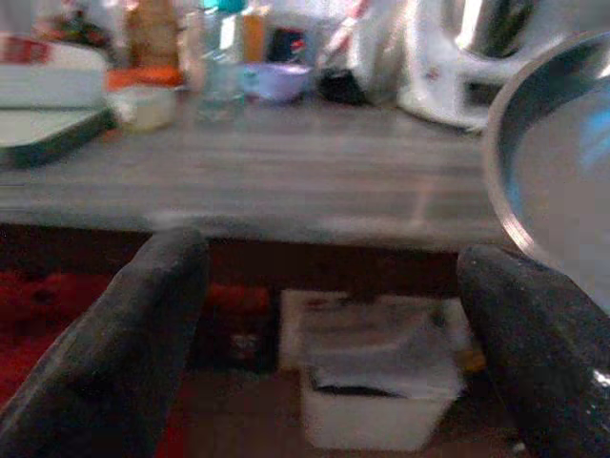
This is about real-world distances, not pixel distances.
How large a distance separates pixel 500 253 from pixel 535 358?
28mm

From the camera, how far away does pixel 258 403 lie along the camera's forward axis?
96.8 cm

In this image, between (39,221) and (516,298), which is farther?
(39,221)

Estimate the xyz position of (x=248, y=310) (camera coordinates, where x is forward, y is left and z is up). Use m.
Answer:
(0.982, 0.147, -0.203)

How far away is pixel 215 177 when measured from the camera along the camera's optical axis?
0.388 meters

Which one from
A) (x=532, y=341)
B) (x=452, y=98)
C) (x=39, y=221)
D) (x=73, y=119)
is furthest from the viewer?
(x=452, y=98)

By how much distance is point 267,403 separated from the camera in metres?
0.970

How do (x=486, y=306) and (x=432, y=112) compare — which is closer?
(x=486, y=306)

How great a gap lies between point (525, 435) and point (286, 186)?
0.325 metres

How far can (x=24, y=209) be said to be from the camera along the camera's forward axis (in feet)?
1.045

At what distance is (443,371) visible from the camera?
0.803 meters

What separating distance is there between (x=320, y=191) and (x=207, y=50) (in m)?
0.325

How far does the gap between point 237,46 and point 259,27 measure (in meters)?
0.227

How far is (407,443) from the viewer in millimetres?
890

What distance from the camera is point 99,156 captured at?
417 millimetres

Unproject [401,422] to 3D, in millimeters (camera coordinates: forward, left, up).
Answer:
(843, -206, -416)

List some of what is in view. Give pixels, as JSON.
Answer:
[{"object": "white plastic bin", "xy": [382, 391]}]

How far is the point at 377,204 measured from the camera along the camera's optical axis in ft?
1.184
